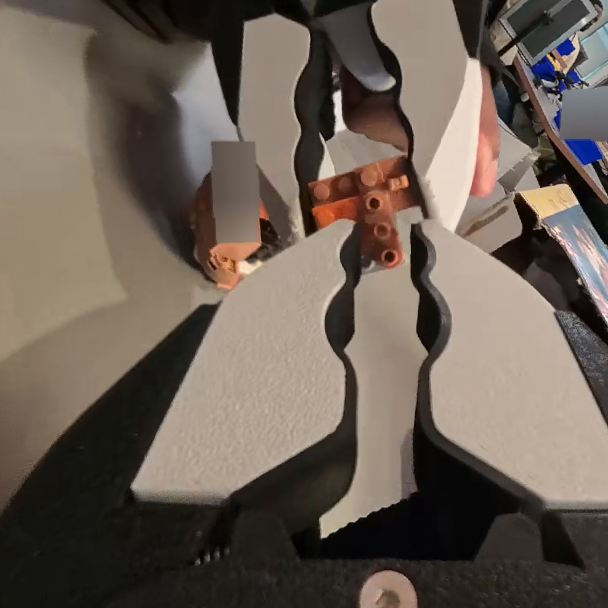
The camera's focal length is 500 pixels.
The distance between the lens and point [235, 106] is 16.9 cm.
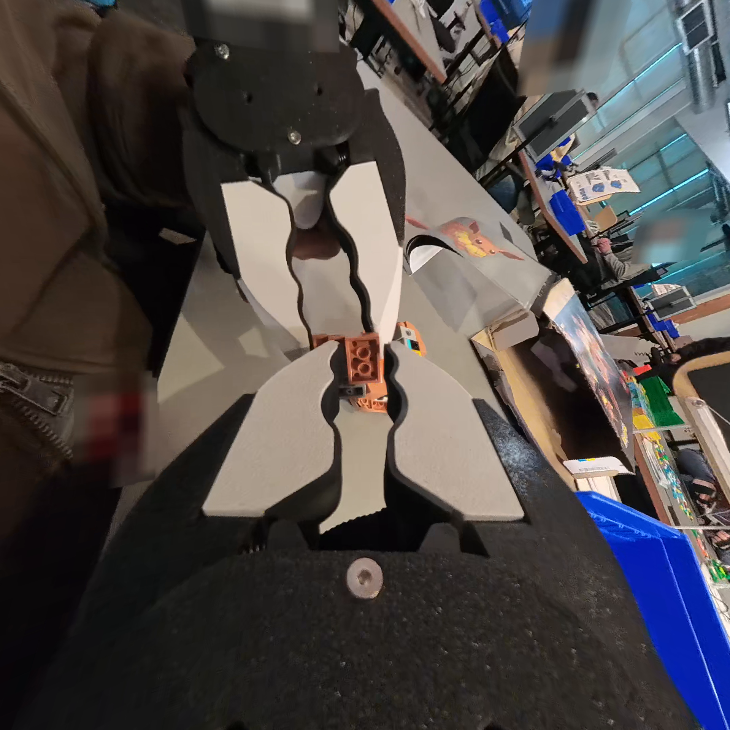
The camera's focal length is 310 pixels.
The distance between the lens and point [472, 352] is 40.9 cm.
